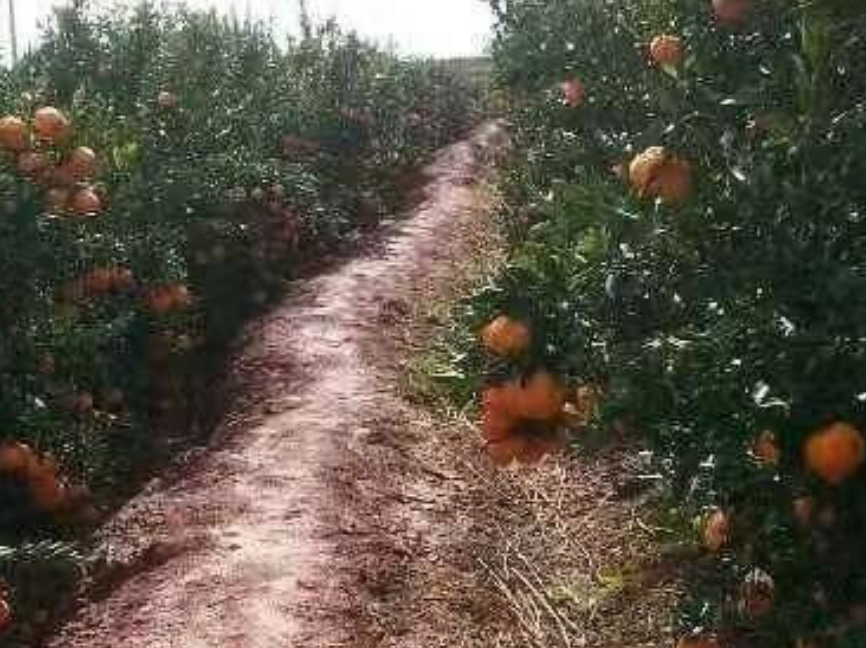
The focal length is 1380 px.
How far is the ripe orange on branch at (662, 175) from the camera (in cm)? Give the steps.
Endpoints: (627, 175), (689, 175)
Physical span ≈ 13.2 cm
Span in the image = 689 - 627 = 62 px
Distance = focal length · physical span / span in the image = 1380 · 13.2 / 62 = 293.8 cm
